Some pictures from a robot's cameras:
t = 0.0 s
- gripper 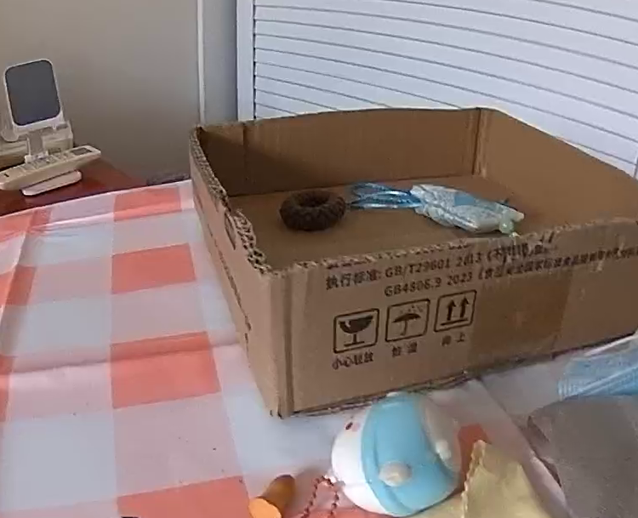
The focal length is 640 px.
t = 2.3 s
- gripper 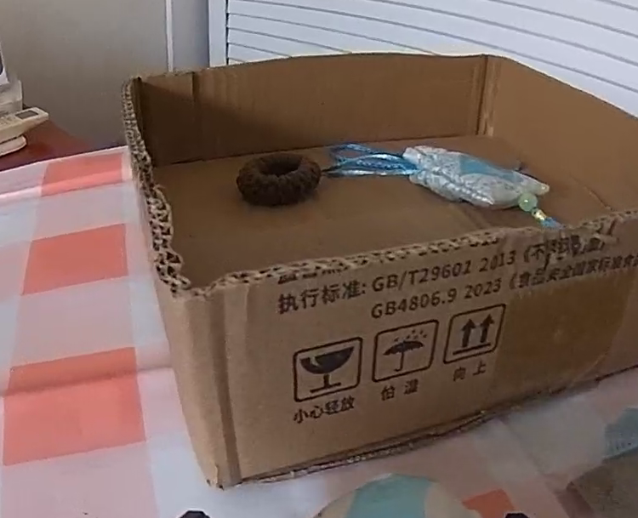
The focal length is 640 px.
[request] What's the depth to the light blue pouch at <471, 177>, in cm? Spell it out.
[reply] Thirty-one centimetres.
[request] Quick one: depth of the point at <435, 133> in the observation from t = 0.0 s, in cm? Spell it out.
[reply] Fifty-two centimetres.
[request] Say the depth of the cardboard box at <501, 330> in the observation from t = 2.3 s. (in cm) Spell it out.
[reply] Nineteen centimetres.
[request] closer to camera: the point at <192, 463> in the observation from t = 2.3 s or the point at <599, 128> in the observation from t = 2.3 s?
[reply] The point at <192, 463> in the observation from t = 2.3 s.
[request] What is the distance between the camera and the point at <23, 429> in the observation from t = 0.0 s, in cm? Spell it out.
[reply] Twenty-seven centimetres.
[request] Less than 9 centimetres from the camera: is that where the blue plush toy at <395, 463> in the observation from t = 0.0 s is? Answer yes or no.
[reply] No.
